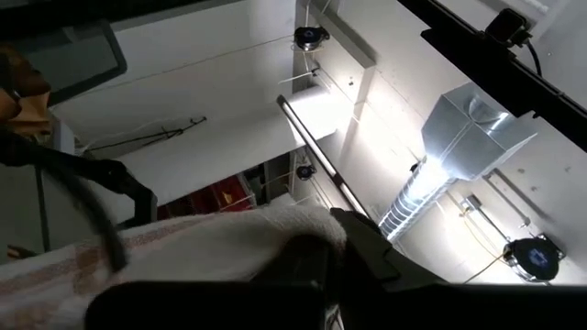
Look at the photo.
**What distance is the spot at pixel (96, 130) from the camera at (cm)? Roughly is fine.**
Looks like 257 centimeters.

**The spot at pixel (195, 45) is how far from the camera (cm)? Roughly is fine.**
246 centimeters from the camera.

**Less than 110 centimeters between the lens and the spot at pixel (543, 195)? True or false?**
False

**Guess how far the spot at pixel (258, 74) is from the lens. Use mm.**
I'd say 3031 millimeters.

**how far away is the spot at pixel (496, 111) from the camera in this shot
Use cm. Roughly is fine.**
About 154 centimeters.

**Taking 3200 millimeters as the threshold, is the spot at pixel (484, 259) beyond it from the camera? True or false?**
False

